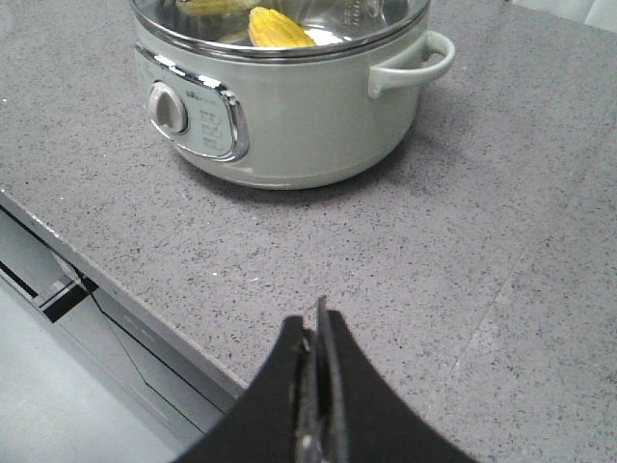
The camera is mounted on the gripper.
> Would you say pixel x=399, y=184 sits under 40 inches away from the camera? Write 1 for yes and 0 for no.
1
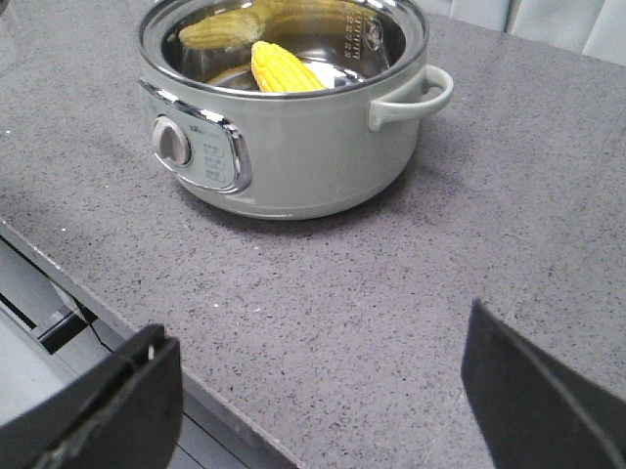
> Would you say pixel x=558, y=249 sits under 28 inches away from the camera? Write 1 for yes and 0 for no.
1
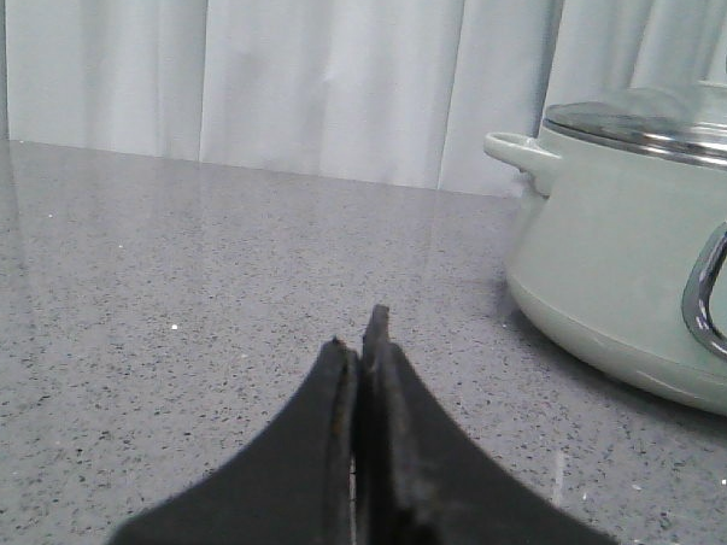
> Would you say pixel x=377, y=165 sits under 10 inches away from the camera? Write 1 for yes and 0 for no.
0
